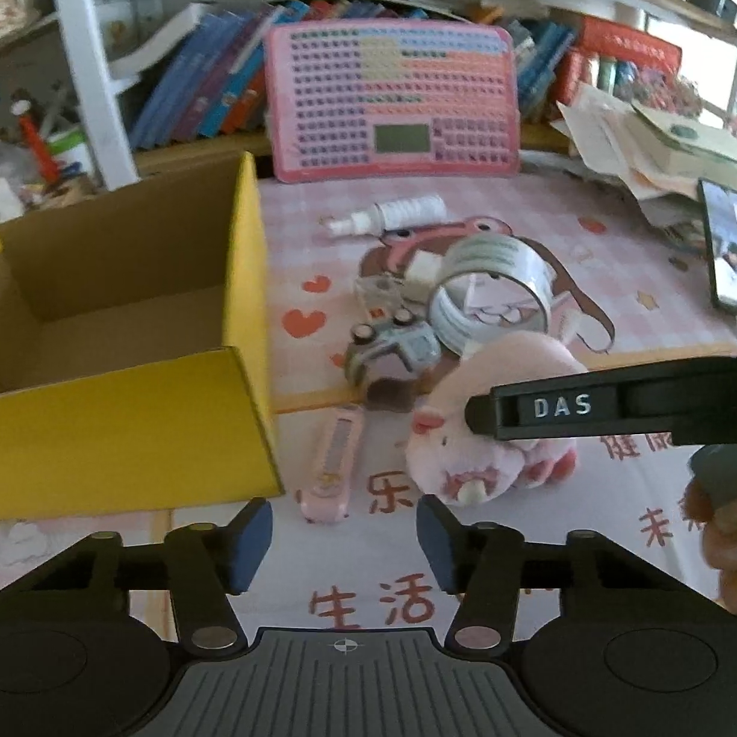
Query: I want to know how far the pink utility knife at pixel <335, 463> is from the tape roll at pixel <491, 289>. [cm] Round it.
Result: 22 cm
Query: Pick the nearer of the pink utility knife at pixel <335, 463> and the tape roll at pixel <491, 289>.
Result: the pink utility knife
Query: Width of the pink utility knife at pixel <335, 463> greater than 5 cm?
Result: no
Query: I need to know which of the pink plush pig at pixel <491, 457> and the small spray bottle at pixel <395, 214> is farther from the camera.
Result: the small spray bottle
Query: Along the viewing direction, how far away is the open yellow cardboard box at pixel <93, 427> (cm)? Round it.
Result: 18 cm
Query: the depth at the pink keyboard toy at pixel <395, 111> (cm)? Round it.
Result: 47 cm
